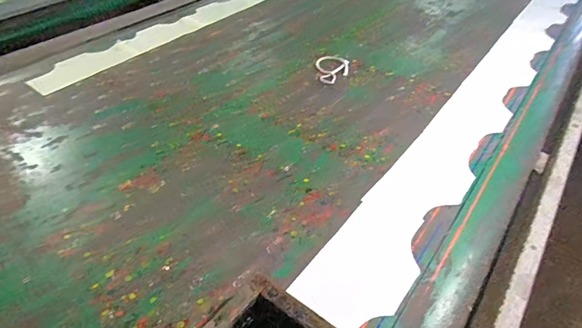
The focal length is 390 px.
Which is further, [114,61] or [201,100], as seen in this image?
[114,61]

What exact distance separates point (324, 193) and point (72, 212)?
17.17 inches

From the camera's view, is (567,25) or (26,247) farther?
(567,25)

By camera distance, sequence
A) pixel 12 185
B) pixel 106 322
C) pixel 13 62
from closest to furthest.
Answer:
pixel 106 322, pixel 12 185, pixel 13 62

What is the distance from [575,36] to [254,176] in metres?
1.107

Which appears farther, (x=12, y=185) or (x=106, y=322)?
(x=12, y=185)

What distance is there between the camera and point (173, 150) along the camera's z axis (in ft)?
2.556

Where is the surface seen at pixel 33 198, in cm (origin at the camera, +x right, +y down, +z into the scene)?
(-45.0, 6.0, 67.4)

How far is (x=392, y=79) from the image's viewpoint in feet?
3.300

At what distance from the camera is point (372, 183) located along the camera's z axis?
719 mm

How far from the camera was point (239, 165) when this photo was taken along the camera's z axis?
742 mm

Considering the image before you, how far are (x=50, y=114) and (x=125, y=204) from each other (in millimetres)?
370

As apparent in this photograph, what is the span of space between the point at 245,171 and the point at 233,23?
70.0 centimetres

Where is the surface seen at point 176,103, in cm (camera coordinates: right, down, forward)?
(-26.8, -14.1, 90.1)

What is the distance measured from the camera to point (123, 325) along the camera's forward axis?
0.508m

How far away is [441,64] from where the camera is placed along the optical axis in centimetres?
104.4

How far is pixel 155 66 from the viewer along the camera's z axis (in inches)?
41.47

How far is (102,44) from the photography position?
3.693 ft

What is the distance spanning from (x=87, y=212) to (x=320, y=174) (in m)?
0.413

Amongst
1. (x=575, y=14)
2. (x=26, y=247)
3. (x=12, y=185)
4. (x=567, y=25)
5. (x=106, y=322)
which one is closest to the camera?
(x=106, y=322)

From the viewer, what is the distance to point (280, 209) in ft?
2.189

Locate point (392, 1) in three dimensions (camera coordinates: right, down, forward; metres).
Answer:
(0.377, -0.600, 1.432)

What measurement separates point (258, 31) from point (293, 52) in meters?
0.189
